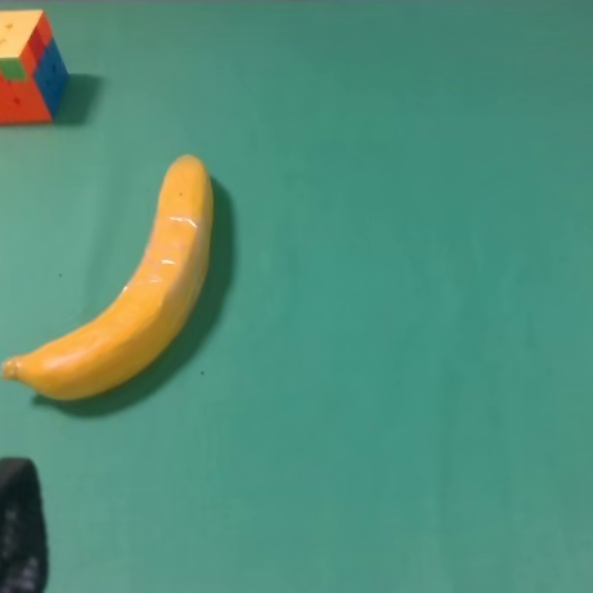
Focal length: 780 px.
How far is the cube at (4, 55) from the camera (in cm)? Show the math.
Physical size ≈ 7.7 cm
Edge pixels: (3, 10), (7, 122)
Apparent size = √((7 - 3)² + (122 - 10)²) = 112 px
Depth = focal length × physical size / apparent size = 780 × 7.7 / 112 = 53.6 cm
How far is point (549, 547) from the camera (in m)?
0.359
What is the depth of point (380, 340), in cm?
43.9
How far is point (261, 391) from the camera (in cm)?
42.2
